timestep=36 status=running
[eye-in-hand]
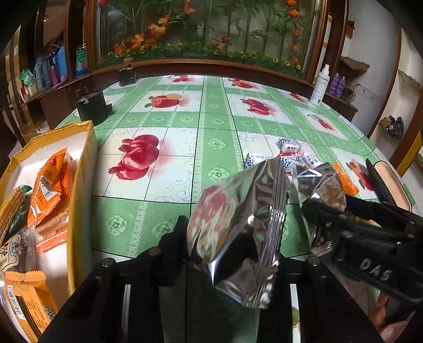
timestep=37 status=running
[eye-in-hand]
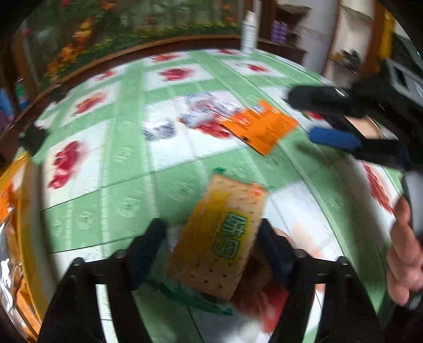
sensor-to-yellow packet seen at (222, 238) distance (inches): 4.0
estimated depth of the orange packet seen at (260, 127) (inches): 7.0
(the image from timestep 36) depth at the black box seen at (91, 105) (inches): 8.2
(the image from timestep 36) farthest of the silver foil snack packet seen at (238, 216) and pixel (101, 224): pixel (101, 224)
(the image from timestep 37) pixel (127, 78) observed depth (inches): 12.0
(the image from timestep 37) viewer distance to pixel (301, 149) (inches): 6.7
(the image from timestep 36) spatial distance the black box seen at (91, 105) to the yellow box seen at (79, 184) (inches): 7.7
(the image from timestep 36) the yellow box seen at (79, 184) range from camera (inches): 4.1
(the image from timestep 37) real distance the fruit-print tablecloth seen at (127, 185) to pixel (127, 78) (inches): 12.6
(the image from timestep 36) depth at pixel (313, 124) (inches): 12.8
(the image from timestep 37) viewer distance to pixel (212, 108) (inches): 7.8
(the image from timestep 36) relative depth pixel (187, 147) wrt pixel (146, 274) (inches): 5.8
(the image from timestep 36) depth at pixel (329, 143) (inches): 10.8
